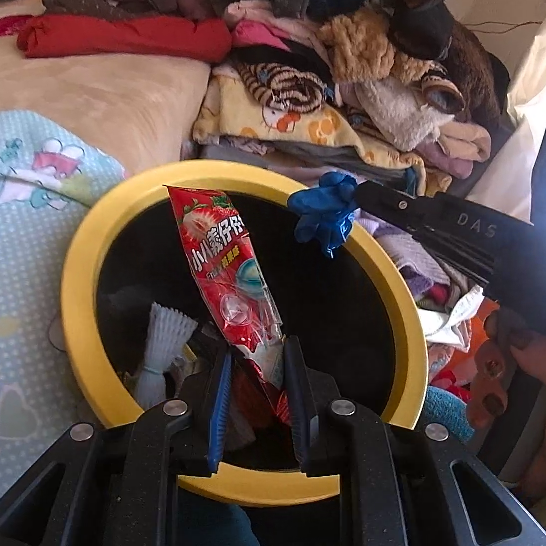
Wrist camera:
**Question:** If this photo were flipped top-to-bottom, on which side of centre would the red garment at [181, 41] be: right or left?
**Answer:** left

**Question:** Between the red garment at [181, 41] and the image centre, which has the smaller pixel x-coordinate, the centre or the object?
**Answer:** the object

